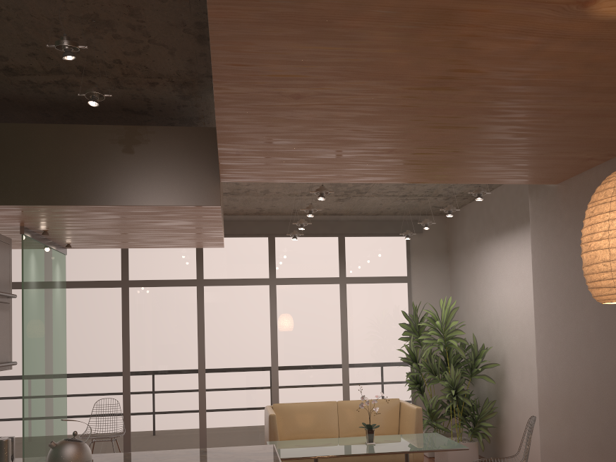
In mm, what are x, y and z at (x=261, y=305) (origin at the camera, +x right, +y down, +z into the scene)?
(-663, 1056, 8826)

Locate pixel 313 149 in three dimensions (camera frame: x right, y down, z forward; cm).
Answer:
(4, -48, 384)

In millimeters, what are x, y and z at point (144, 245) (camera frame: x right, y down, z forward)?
(-1654, 156, 6361)

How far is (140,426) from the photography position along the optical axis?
27.4ft

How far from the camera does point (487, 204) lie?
7.94 meters

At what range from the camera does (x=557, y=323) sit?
15.7 ft

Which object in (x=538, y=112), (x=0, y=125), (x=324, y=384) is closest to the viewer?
(x=538, y=112)

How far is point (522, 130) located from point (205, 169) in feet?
7.18

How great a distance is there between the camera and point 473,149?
391cm

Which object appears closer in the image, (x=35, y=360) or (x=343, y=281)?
(x=35, y=360)

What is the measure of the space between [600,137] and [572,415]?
2.10 m

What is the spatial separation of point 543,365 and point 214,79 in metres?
3.64

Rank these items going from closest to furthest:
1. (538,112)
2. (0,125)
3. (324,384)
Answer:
(538,112)
(0,125)
(324,384)

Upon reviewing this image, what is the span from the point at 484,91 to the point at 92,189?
2.77 metres

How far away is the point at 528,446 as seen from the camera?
16.7 feet

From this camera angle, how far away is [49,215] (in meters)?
4.73

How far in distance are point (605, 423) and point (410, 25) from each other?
10.4 feet

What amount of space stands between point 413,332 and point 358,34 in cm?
676

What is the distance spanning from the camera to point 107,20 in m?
3.53

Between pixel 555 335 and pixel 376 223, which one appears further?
pixel 376 223

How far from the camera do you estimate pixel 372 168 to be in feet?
14.1

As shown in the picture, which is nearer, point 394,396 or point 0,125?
point 0,125

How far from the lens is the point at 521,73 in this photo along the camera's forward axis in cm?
278
